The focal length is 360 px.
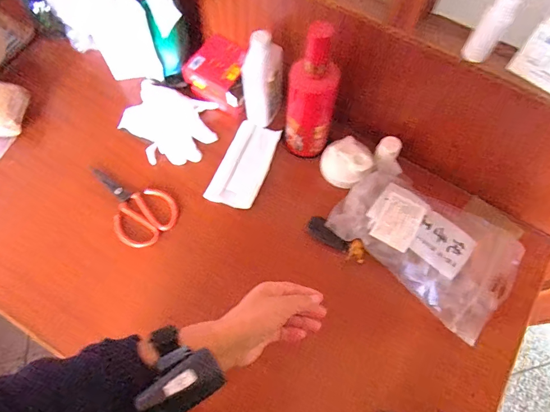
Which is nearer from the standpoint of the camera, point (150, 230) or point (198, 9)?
point (150, 230)

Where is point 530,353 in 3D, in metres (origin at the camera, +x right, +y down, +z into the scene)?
(0.860, 0.498, 1.190)

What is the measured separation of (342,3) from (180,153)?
1.193ft

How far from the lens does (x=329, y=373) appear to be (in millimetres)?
648

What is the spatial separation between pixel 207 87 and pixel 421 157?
41.5cm

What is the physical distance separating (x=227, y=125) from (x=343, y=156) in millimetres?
233

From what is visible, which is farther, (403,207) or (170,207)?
(170,207)

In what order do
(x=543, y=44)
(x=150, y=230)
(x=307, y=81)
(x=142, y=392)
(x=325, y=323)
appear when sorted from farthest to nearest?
(x=325, y=323) > (x=150, y=230) > (x=307, y=81) > (x=543, y=44) > (x=142, y=392)

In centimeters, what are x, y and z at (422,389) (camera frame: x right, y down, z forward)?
(23.1, 28.7, 55.5)

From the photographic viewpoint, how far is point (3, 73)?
29.15 inches

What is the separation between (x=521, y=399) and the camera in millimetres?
1130

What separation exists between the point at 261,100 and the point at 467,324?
0.492 m

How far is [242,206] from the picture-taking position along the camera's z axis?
2.033 ft

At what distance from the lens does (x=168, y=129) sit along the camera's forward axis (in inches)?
26.19

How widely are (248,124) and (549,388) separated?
1.282 m

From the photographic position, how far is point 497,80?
452 millimetres

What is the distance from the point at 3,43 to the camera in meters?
0.724

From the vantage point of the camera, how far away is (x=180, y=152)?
2.146 ft

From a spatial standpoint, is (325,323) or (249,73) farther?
(325,323)

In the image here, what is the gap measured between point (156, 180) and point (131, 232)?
108mm

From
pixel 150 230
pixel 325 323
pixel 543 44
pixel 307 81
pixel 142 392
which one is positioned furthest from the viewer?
pixel 325 323

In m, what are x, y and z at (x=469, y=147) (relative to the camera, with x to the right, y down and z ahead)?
(0.326, -0.098, 0.591)

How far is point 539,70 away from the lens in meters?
0.422
